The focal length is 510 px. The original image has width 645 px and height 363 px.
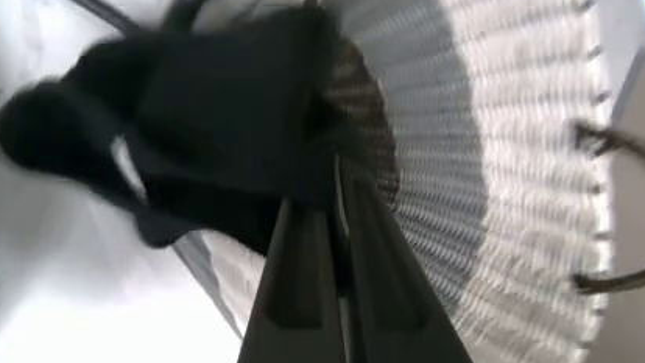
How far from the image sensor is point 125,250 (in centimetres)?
67.3

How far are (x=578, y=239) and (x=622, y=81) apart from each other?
2.726 feet

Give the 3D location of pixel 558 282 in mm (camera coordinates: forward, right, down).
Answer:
(476, 216, 93)

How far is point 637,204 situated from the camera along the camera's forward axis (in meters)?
1.050

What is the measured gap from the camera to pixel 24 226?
61.0 centimetres

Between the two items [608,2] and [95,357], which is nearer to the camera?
[95,357]

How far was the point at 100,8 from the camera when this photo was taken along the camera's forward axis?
61.3cm

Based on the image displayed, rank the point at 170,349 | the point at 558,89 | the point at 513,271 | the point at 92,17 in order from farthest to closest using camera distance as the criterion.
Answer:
the point at 170,349
the point at 92,17
the point at 513,271
the point at 558,89

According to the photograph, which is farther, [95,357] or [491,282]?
[95,357]

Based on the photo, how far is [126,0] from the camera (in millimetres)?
629

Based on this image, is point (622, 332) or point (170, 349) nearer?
point (170, 349)

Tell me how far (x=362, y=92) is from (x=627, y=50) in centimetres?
75.2

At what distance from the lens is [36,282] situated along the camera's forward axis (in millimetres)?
626

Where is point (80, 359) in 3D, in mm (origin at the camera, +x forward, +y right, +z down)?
(666, -335, 246)

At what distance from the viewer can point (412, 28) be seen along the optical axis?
547 mm

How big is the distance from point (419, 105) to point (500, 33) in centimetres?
14.7

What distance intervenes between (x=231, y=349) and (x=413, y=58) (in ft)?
1.673

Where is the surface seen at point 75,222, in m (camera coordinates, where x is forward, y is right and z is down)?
(0.638, -0.325, 0.053)

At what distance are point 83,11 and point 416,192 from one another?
475mm

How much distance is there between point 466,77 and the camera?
52.5cm

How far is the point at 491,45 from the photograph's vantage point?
48.0 cm

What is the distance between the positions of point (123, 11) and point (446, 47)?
1.322 feet

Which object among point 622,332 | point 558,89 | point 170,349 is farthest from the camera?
point 622,332
